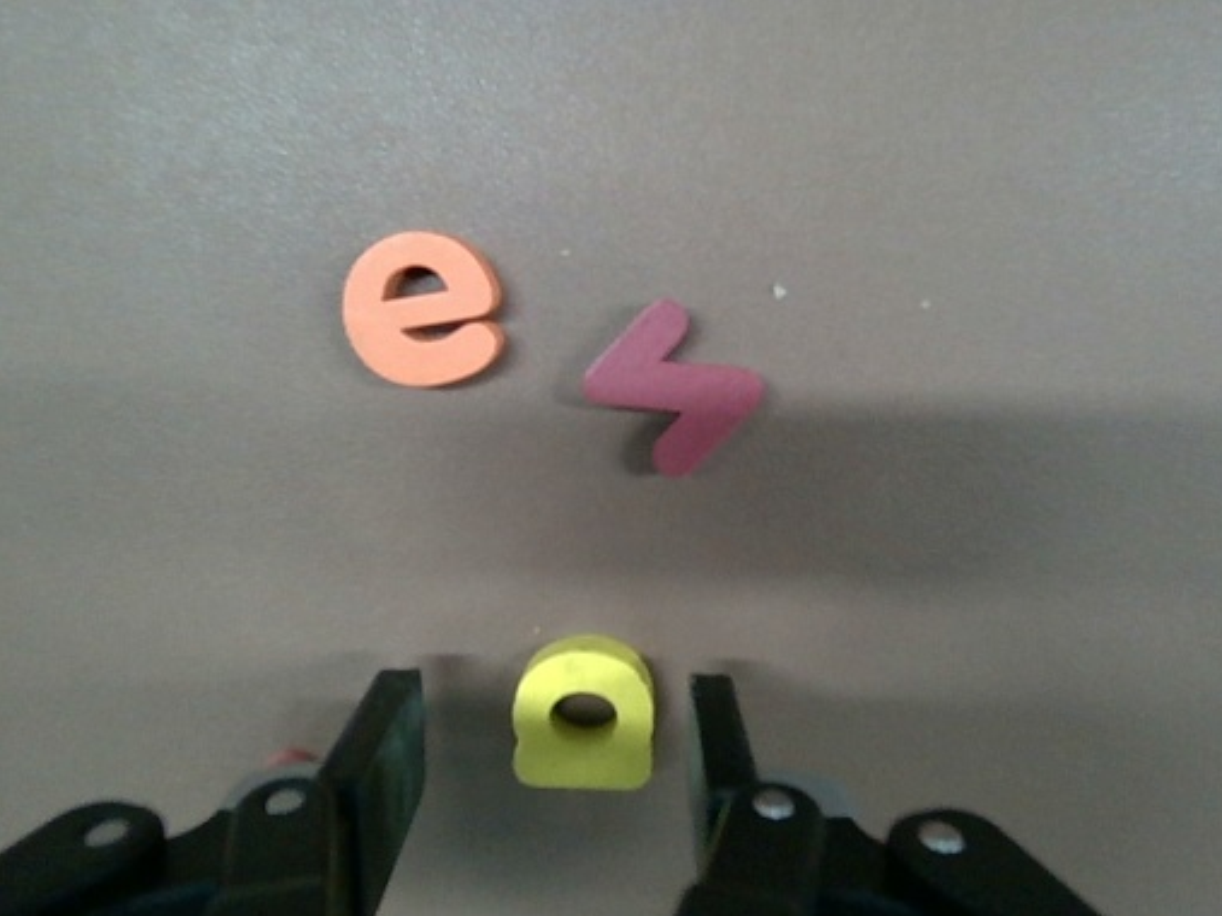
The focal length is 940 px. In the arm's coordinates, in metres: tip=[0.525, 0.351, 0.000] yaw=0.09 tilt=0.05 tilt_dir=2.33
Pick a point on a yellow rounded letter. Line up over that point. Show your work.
Yellow rounded letter: at (582, 714)
Where the gripper would land: (559, 726)
Gap right in the picture ≈ 0.004 m
Gap up in the picture ≈ 0.000 m
Picture right, in the arm's axes = (cos(yaw), sin(yaw)) = (cos(0.09), sin(0.09)) = (0.996, 0.090)
Picture up, in the arm's axes = (-sin(yaw), cos(yaw)) = (-0.090, 0.996)
Move = gap right × picture right + gap up × picture up = 0.004 × (0.996, 0.090) + 0.000 × (-0.090, 0.996) = (0.004, 0.000) m
New position = tip + move = (0.525, 0.351) + (0.004, 0.000) = (0.529, 0.351) m
Distance to move = √(0.004² + 0.000²) = 0.004 m
Lined up already (within 0.02 m)? 0.004 < 0.02, so yes
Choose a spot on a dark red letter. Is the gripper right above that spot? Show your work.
Dark red letter: at (673, 386)
Where the gripper would land: (559, 726)
Gap right in the picture ≈ 0.020 m
Gap up in the picture ≈ 0.059 m
Picture right, in the arm's axes = (cos(yaw), sin(yaw)) = (cos(0.09), sin(0.09)) = (0.996, 0.090)
Picture up, in the arm's axes = (-sin(yaw), cos(yaw)) = (-0.090, 0.996)
Move = gap right × picture right + gap up × picture up = 0.020 × (0.996, 0.090) + 0.059 × (-0.090, 0.996) = (0.015, 0.061) m
New position = tip + move = (0.525, 0.351) + (0.015, 0.061) = (0.540, 0.412) m
Distance to move = √(0.015² + 0.061²) = 0.063 m
Lined up (within 0.02 m)? 0.063 ≥ 0.02, so no
